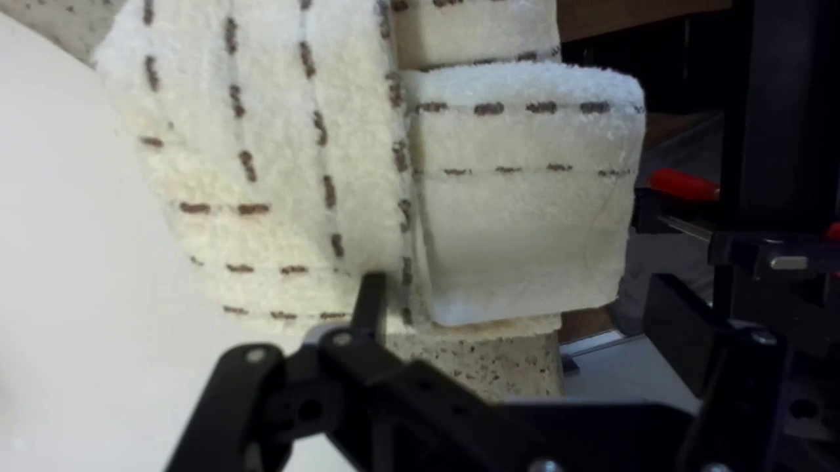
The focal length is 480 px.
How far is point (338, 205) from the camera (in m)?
0.145
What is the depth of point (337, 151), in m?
0.138
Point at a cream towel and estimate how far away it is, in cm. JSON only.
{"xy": [529, 128], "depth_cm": 16.0}
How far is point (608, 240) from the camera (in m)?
0.174
